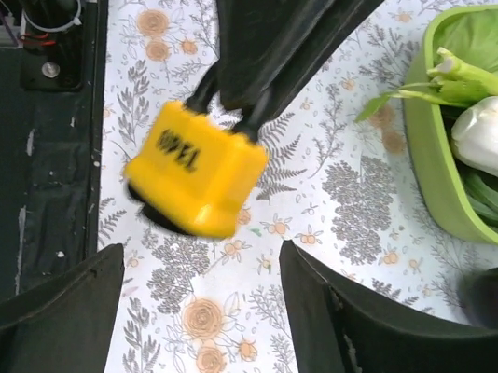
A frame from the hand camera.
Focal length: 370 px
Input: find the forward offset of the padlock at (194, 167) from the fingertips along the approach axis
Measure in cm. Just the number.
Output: 0.6
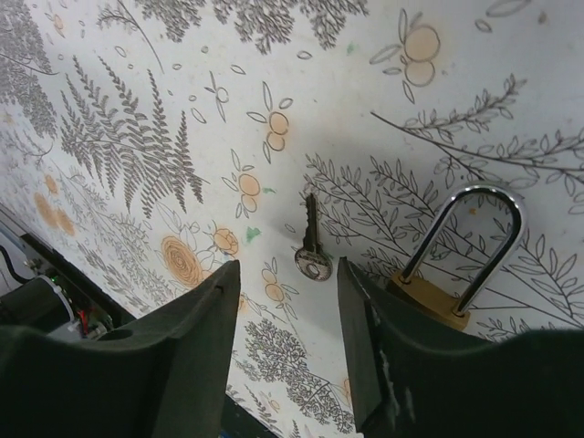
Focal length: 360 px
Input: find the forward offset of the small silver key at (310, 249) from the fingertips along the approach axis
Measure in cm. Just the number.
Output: 1.4
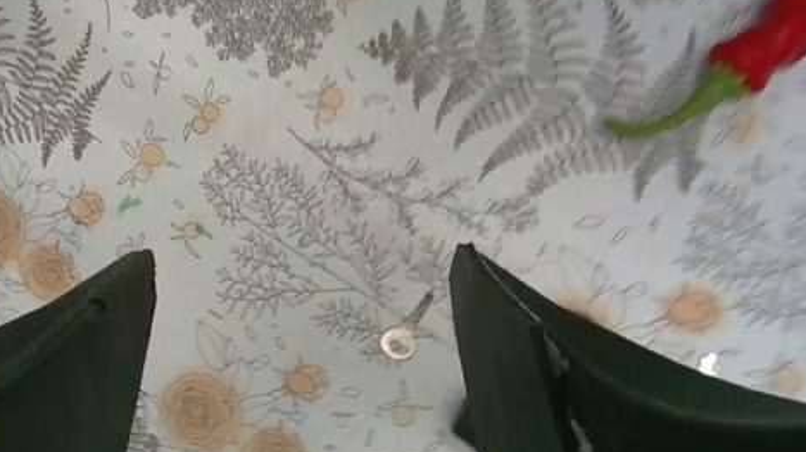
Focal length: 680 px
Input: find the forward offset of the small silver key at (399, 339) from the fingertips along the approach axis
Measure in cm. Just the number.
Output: 6.2
